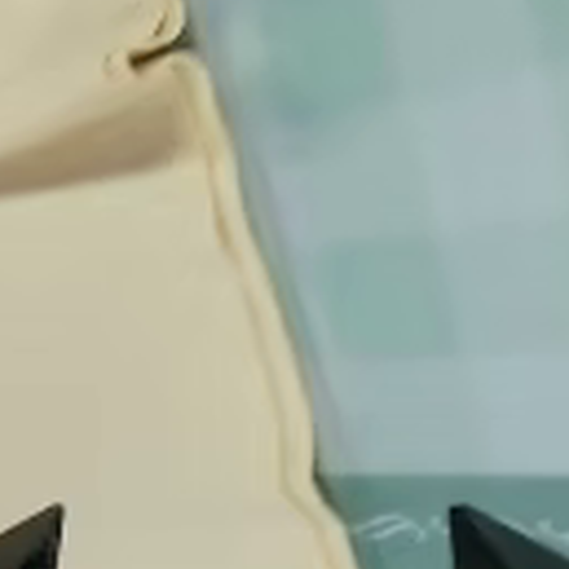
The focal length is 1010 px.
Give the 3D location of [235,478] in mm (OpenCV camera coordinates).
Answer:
(-18, 73, 376)

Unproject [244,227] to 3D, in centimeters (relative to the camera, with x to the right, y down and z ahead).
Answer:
(-1.4, -2.0, 34.8)

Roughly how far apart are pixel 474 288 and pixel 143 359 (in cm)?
13.3

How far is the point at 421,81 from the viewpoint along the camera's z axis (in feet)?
1.012

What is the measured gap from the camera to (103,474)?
40.5 cm

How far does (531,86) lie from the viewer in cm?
29.4

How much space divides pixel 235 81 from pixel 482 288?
0.105 m

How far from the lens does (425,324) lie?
1.070ft

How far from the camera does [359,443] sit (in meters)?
0.347

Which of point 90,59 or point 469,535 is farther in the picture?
point 90,59

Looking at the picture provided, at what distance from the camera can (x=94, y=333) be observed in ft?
1.277

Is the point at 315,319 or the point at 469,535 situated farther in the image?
the point at 315,319

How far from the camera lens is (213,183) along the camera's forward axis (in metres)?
0.350

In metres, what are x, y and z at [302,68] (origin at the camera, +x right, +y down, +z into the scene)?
(0.005, -0.068, 0.325)

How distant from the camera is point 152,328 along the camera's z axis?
37.6 centimetres

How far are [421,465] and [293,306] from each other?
0.226 ft

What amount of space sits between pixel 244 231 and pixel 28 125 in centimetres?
9.5

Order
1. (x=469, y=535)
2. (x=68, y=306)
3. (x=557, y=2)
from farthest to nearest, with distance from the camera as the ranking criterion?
(x=68, y=306)
(x=557, y=2)
(x=469, y=535)

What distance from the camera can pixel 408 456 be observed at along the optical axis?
1.114 ft

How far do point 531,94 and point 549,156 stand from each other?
18 millimetres

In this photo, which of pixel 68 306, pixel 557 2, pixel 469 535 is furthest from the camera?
pixel 68 306

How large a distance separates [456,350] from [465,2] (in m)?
0.105
